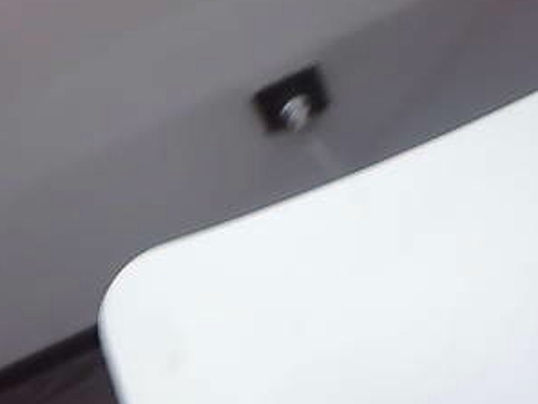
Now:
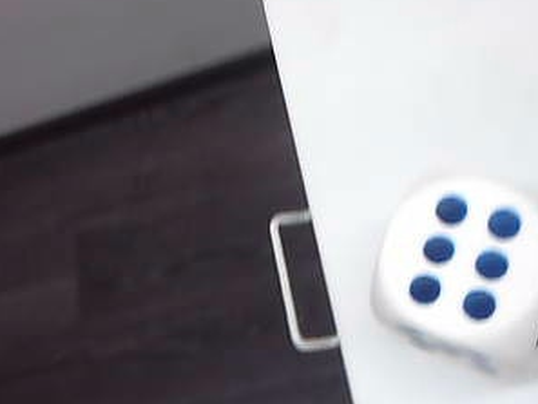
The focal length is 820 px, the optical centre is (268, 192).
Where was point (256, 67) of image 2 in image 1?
hidden
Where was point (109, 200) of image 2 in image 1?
out of view
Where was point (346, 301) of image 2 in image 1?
out of view
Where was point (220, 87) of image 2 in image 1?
[87, 353]
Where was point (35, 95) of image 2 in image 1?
out of view
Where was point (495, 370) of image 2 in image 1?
out of view
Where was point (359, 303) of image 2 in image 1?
out of view
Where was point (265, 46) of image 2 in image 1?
hidden
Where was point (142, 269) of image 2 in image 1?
out of view
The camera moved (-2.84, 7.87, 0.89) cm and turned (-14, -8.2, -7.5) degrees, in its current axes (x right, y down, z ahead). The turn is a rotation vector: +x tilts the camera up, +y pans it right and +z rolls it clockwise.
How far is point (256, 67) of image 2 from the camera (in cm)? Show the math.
Same point in image 1: hidden, so can't triangulate
Depth by eye ~ 137.5 cm
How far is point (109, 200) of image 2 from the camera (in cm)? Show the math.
Same point in image 1: out of view, so can't triangulate
Depth by eye ~ 143.3 cm
